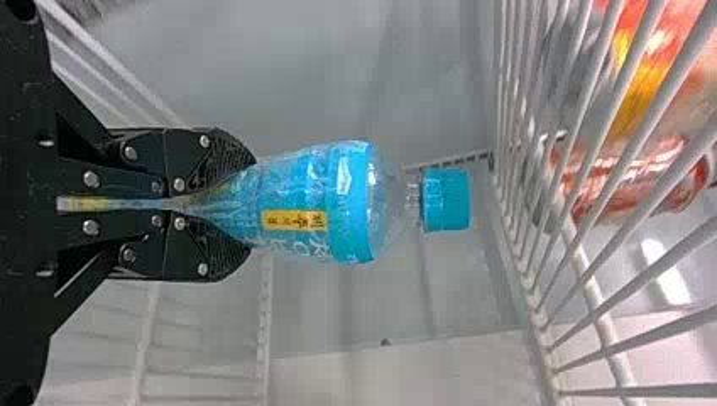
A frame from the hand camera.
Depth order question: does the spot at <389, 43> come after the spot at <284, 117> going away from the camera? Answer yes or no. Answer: No
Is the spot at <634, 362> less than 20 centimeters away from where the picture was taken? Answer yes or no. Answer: No
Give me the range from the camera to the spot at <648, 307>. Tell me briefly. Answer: Its depth is about 34.9 centimeters.
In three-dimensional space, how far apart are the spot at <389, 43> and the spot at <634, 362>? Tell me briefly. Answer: Roughly 34.1 centimeters.
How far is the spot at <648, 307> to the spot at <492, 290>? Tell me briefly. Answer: They're about 14.2 centimeters apart.
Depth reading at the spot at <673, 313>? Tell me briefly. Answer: 32.8 centimeters, roughly.
